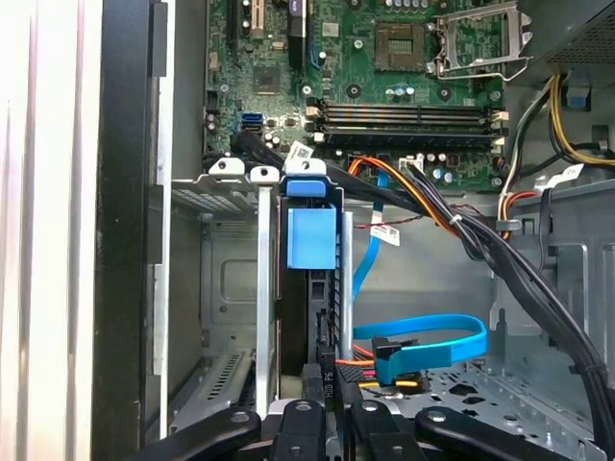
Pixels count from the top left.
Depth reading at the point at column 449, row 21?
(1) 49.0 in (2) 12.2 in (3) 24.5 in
2
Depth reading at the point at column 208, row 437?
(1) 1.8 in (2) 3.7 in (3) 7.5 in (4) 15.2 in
2
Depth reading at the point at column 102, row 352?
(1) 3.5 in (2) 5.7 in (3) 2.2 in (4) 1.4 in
2
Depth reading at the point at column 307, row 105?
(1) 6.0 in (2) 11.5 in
2
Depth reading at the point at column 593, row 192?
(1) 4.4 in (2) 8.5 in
2
